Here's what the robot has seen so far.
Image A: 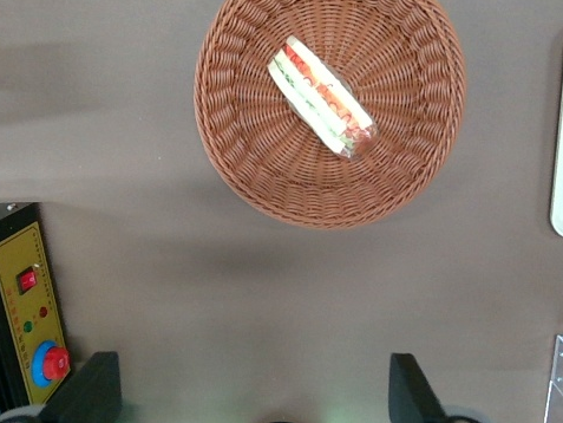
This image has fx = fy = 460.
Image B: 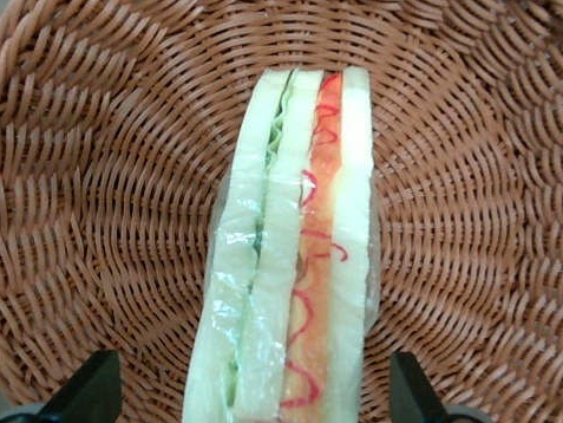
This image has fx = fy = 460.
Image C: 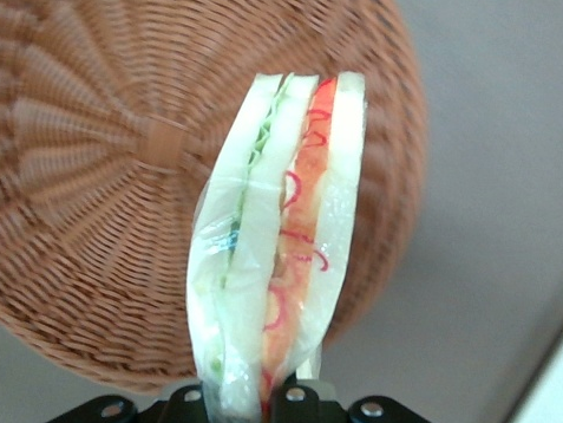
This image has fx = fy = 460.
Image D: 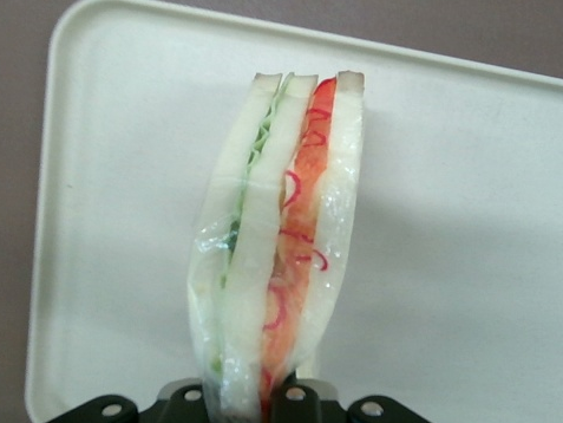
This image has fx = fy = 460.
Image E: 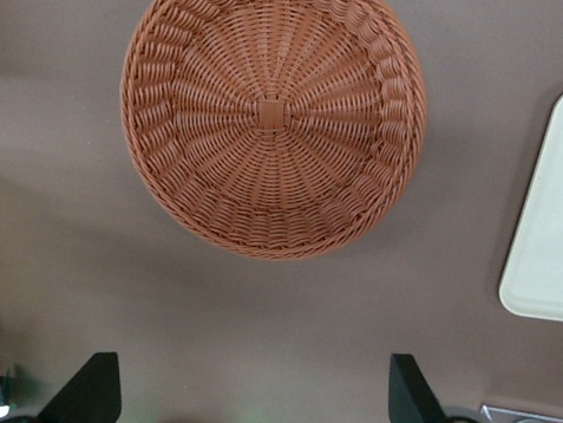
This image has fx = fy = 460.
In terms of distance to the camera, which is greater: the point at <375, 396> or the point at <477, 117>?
the point at <375, 396>
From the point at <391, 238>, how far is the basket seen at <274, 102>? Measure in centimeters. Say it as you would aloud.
twenty centimetres
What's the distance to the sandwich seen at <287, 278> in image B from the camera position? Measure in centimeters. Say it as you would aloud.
fourteen centimetres
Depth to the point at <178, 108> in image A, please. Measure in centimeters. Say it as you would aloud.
fifty-six centimetres
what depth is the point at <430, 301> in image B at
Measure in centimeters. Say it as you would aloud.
twenty-three centimetres
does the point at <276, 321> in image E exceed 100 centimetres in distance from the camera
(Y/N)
N
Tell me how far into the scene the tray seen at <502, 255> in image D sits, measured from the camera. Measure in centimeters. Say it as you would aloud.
twenty-five centimetres
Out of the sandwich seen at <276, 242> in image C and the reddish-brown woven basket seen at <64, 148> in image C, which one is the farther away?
the reddish-brown woven basket
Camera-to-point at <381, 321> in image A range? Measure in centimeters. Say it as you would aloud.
sixty-three centimetres
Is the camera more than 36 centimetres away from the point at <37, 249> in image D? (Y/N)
N
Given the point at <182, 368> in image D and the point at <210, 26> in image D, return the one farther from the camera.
the point at <182, 368> in image D
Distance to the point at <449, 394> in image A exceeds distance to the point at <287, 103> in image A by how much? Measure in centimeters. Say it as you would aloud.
thirteen centimetres
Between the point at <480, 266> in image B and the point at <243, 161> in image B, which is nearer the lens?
the point at <243, 161> in image B
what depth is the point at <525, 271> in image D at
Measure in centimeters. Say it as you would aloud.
twenty-five centimetres
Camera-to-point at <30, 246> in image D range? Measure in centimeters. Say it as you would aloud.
twenty-seven centimetres
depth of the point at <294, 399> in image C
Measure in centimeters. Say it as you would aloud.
eleven centimetres
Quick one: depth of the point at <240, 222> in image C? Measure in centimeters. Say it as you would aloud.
fourteen centimetres
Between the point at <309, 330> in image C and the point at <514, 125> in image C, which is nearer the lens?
the point at <309, 330> in image C
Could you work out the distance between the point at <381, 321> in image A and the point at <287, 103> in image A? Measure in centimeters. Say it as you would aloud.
thirty-three centimetres
